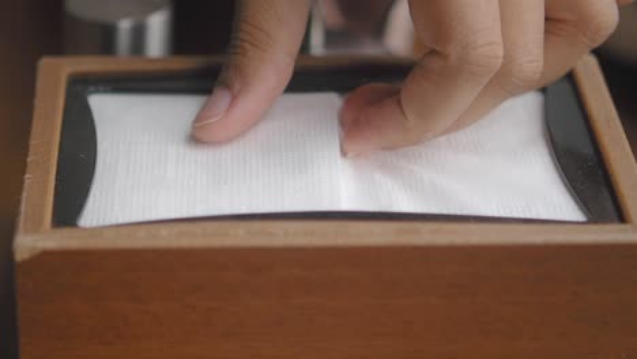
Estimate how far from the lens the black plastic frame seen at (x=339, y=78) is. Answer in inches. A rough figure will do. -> It's 17 inches away.
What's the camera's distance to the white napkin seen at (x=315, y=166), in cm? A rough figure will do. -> I'd estimate 39 centimetres.
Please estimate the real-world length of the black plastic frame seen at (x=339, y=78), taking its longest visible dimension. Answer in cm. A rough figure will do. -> It's 16 centimetres long.
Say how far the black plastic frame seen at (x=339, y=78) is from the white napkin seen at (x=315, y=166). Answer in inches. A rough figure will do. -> My estimate is 2 inches.
